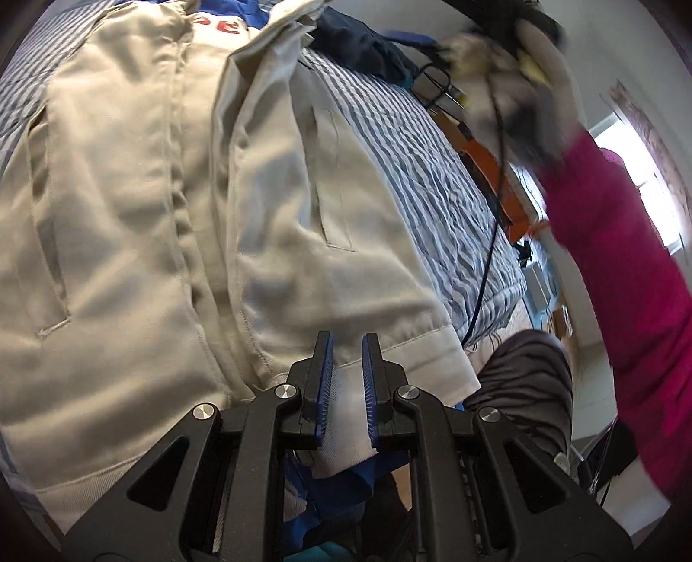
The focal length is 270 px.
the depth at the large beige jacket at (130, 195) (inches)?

4.5

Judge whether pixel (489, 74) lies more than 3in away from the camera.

Yes

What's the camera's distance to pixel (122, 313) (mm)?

92

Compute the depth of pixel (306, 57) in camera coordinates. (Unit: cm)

31.3

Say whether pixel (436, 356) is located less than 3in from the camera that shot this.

No

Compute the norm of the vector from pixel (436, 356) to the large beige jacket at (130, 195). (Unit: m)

0.212

